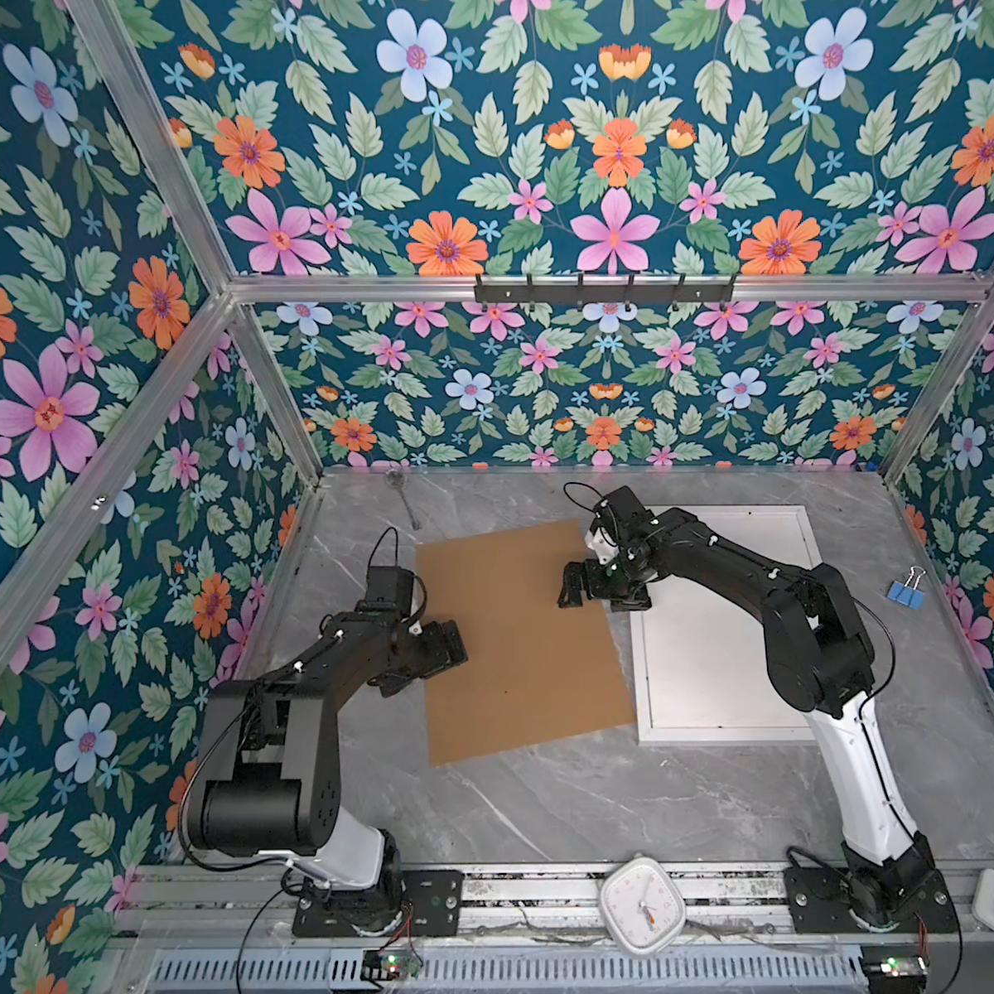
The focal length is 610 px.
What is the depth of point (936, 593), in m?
1.094
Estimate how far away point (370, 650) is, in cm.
63.8
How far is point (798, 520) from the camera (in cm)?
111.6
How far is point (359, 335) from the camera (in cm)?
102.4
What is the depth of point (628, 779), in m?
0.853
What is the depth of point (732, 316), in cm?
100.2
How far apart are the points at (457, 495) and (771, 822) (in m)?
0.771
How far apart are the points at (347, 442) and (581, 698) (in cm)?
69.9
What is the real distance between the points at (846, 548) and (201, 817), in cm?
101.8
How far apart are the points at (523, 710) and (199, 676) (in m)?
0.491
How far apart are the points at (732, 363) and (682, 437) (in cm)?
18.3
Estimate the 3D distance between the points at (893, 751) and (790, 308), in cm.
70.0
